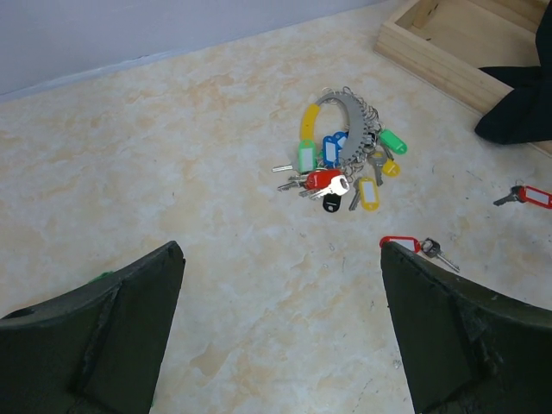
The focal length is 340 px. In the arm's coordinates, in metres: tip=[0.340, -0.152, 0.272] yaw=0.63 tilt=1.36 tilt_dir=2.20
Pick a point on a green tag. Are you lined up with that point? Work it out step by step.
Green tag: at (395, 144)
Going straight down, the gripper lands at: (285, 332)
Error right in the picture ≈ 0.156 m
Error up in the picture ≈ 0.249 m
Picture right, in the arm's axes = (cos(yaw), sin(yaw)) = (cos(0.63), sin(0.63)) = (0.808, 0.589)
Picture up, in the arm's axes = (-sin(yaw), cos(yaw)) = (-0.589, 0.808)
Move = error right × picture right + error up × picture up = 0.156 × (0.808, 0.589) + 0.249 × (-0.589, 0.808) = (-0.021, 0.293) m
Target = tip + move = (0.340, -0.152) + (-0.021, 0.293) = (0.319, 0.141) m
Distance to move = √((-0.021)² + 0.293²) = 0.294 m
Lined up (within 0.02 m)? 0.294 ≥ 0.02, so no
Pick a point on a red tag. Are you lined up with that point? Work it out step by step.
Red tag: at (530, 194)
Going straight down, the gripper lands at: (285, 332)
Error right in the picture ≈ 0.327 m
Error up in the picture ≈ 0.174 m
Picture right, in the arm's axes = (cos(yaw), sin(yaw)) = (cos(0.63), sin(0.63)) = (0.808, 0.589)
Picture up, in the arm's axes = (-sin(yaw), cos(yaw)) = (-0.589, 0.808)
Move = error right × picture right + error up × picture up = 0.327 × (0.808, 0.589) + 0.174 × (-0.589, 0.808) = (0.162, 0.333) m
Target = tip + move = (0.340, -0.152) + (0.162, 0.333) = (0.502, 0.181) m
Distance to move = √(0.162² + 0.333²) = 0.370 m
Lined up (within 0.02 m)? 0.370 ≥ 0.02, so no
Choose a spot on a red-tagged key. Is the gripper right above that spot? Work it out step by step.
Red-tagged key: at (319, 178)
Going straight down, the gripper lands at: (285, 332)
Error right in the picture ≈ 0.044 m
Error up in the picture ≈ 0.187 m
Picture right, in the arm's axes = (cos(yaw), sin(yaw)) = (cos(0.63), sin(0.63)) = (0.808, 0.589)
Picture up, in the arm's axes = (-sin(yaw), cos(yaw)) = (-0.589, 0.808)
Move = error right × picture right + error up × picture up = 0.044 × (0.808, 0.589) + 0.187 × (-0.589, 0.808) = (-0.075, 0.177) m
Target = tip + move = (0.340, -0.152) + (-0.075, 0.177) = (0.265, 0.025) m
Distance to move = √((-0.075)² + 0.177²) = 0.192 m
Lined up (within 0.02 m)? 0.192 ≥ 0.02, so no
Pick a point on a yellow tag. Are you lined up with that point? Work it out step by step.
Yellow tag: at (366, 185)
Going straight down, the gripper lands at: (285, 332)
Error right in the picture ≈ 0.109 m
Error up in the picture ≈ 0.185 m
Picture right, in the arm's axes = (cos(yaw), sin(yaw)) = (cos(0.63), sin(0.63)) = (0.808, 0.589)
Picture up, in the arm's axes = (-sin(yaw), cos(yaw)) = (-0.589, 0.808)
Move = error right × picture right + error up × picture up = 0.109 × (0.808, 0.589) + 0.185 × (-0.589, 0.808) = (-0.021, 0.214) m
Target = tip + move = (0.340, -0.152) + (-0.021, 0.214) = (0.319, 0.062) m
Distance to move = √((-0.021)² + 0.214²) = 0.215 m
Lined up (within 0.02 m)? 0.215 ≥ 0.02, so no
